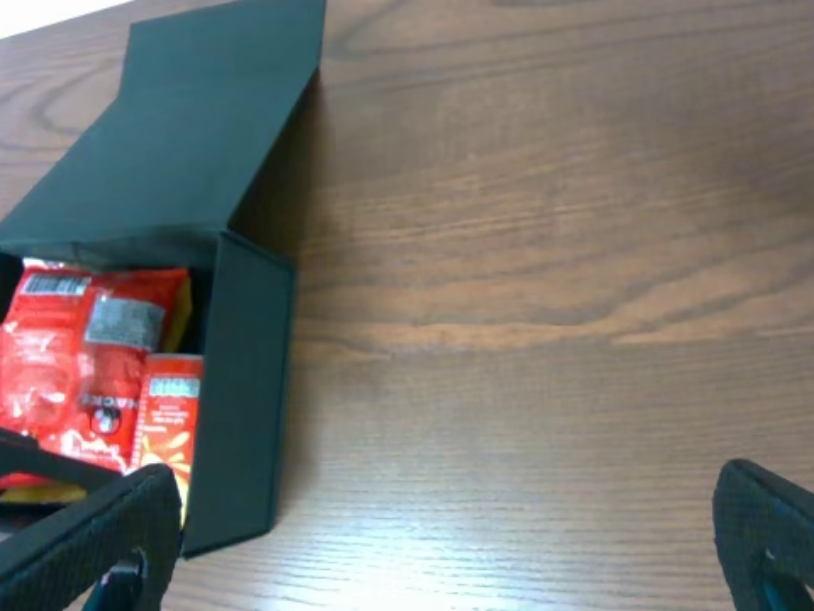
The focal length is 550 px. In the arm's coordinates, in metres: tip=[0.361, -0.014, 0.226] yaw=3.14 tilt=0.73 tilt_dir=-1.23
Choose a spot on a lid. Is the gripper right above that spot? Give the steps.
Lid: at (136, 197)
Where the gripper would land: (560, 463)
Gap right in the image ≈ -0.260 m
Gap up in the image ≈ 0.166 m
Image right, in the arm's axes = (cos(yaw), sin(yaw)) = (cos(3.14), sin(3.14)) = (-1.000, 0.002)
Image up, in the arm's axes = (-sin(yaw), cos(yaw)) = (-0.002, -1.000)
Move = gap right * image right + gap up * image up = -0.260 * (-1.000, 0.002) + 0.166 * (-0.002, -1.000) = (0.260, -0.167) m
Target = tip + move = (0.361, -0.014) + (0.260, -0.167) = (0.621, -0.181) m
Length of the move = sqrt(0.260^2 + (-0.167)^2) = 0.309 m
Lined up (within 0.02 m)? 0.309 >= 0.02, so no
